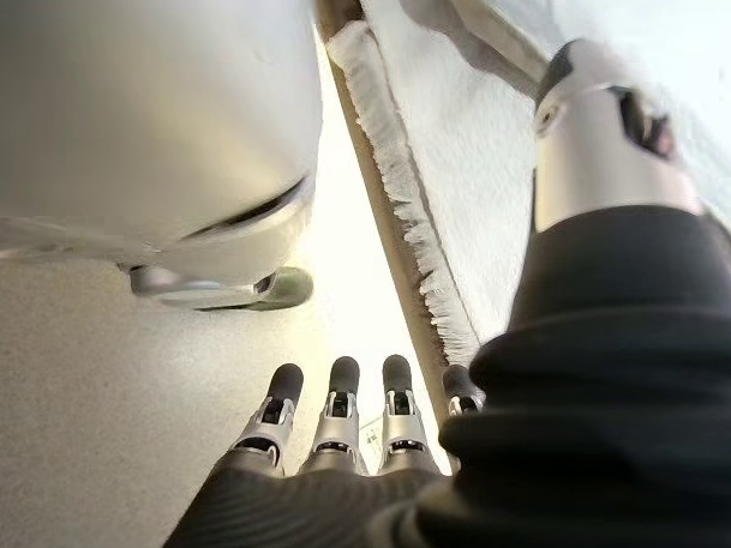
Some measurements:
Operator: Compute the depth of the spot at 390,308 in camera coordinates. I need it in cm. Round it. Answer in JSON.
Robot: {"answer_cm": 53}
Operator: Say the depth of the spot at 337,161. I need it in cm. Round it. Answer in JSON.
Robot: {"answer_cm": 50}
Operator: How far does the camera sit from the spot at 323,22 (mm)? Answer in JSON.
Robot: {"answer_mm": 416}
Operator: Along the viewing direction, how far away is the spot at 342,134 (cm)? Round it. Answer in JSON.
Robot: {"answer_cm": 49}
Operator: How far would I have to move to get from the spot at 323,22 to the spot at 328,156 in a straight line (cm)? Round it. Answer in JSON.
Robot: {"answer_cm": 15}
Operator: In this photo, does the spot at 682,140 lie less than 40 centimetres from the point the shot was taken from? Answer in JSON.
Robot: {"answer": true}
